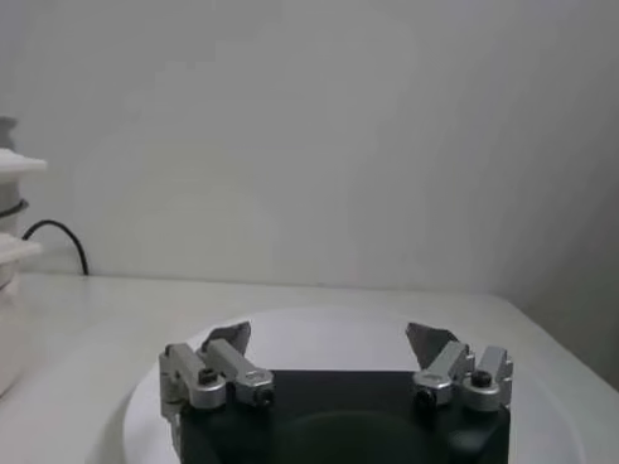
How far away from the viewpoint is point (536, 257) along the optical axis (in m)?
0.61

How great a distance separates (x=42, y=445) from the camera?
28.8 cm

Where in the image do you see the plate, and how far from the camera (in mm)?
(332,330), 455 mm

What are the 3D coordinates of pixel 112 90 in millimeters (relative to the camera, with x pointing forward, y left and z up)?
(576, 276, 198)

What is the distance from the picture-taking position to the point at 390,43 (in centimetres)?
54.9

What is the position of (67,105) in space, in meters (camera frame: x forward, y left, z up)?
(0.584, 0.344, 0.180)

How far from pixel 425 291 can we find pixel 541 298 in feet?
0.59

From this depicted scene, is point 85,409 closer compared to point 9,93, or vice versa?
point 85,409

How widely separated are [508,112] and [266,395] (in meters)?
0.56

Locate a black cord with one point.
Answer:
(75, 238)

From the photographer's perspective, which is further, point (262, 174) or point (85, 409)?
point (262, 174)

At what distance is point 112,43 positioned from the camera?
56.4 cm

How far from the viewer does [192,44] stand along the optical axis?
558 millimetres

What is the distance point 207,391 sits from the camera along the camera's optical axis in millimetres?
142

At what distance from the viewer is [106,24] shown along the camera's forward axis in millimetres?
560

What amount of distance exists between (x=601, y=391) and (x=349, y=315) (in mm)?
253

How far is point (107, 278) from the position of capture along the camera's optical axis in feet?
2.05

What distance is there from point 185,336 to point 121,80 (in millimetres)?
368
